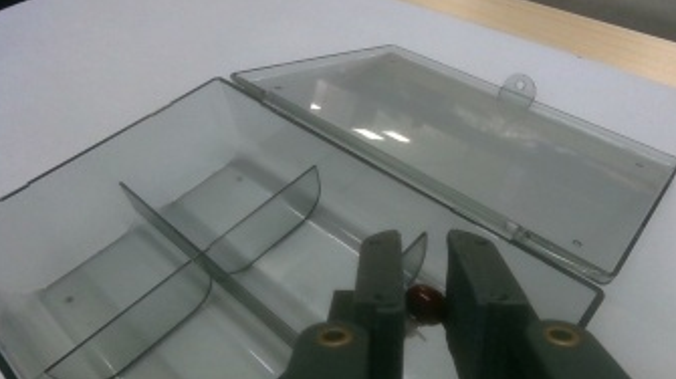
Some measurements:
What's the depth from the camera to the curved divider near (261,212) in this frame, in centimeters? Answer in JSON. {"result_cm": 17.7}
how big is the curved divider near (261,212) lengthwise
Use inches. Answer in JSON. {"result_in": 2.2}
